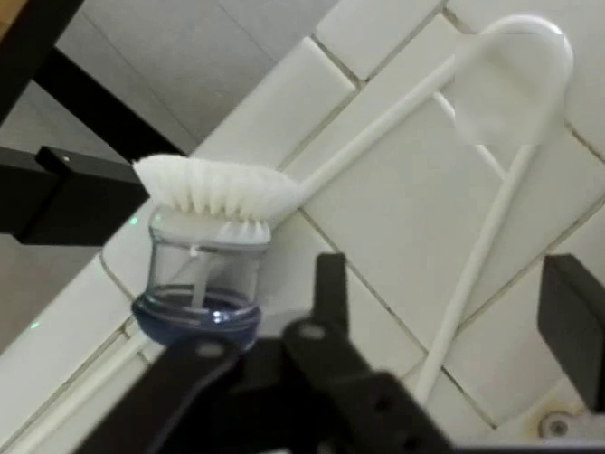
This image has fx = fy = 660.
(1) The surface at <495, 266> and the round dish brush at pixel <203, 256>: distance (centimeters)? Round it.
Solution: The distance is about 13 centimeters.
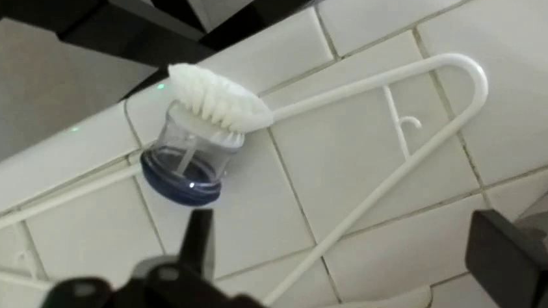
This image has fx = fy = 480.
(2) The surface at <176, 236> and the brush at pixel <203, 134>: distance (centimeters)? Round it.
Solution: The distance is about 10 centimeters.
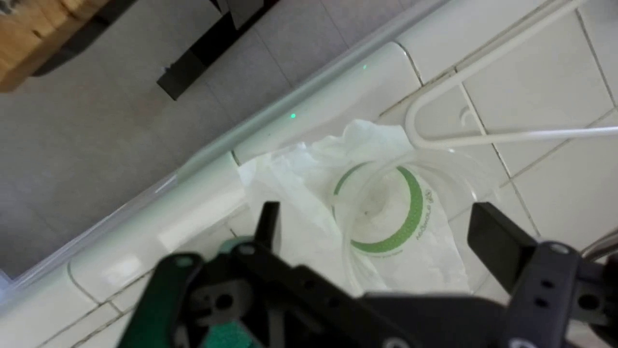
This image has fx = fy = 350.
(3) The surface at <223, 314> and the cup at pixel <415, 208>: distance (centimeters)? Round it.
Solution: The distance is about 22 centimeters.
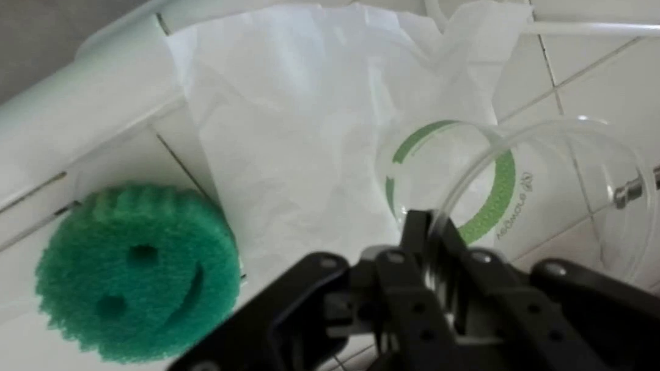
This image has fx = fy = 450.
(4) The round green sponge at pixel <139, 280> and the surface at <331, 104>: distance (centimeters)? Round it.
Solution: The distance is about 14 centimeters.
